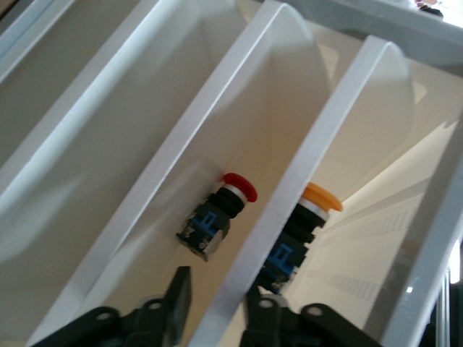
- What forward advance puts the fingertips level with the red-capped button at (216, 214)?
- roughly 9.4 cm
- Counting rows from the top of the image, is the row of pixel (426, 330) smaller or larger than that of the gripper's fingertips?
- larger
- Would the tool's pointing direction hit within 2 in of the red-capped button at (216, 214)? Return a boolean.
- true
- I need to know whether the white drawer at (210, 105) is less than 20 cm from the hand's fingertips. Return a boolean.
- true
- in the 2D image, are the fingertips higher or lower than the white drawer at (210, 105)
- lower
